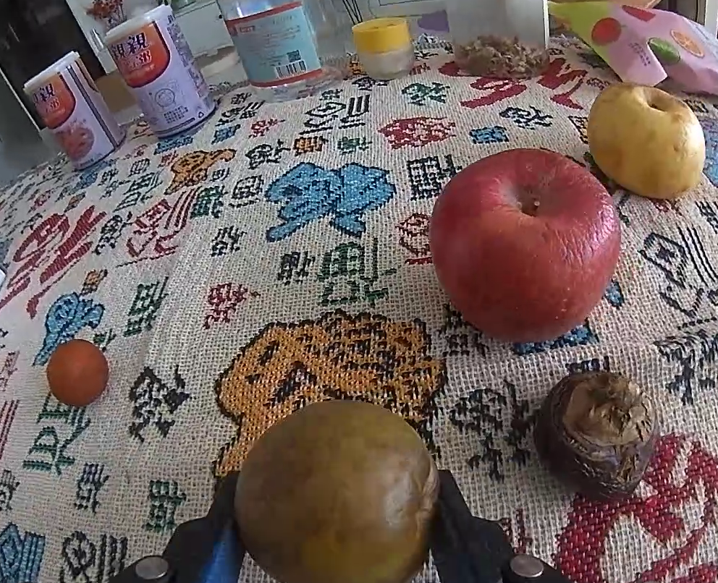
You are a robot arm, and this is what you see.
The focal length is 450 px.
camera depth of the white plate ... White plate not visible
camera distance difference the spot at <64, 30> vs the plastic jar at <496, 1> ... 72.8 inches
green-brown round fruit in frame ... True
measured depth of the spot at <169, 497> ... 5.4 inches
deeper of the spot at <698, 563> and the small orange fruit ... The small orange fruit
